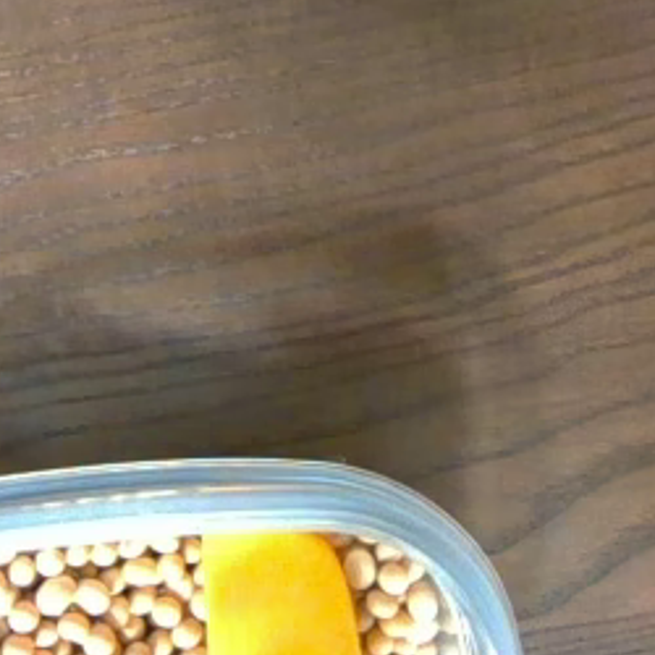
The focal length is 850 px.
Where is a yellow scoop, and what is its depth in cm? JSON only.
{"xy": [279, 601], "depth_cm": 17.0}
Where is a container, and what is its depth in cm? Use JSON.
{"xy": [187, 496], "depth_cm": 16.2}
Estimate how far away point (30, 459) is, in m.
0.230
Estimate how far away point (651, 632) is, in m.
0.240
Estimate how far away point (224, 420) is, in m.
0.233
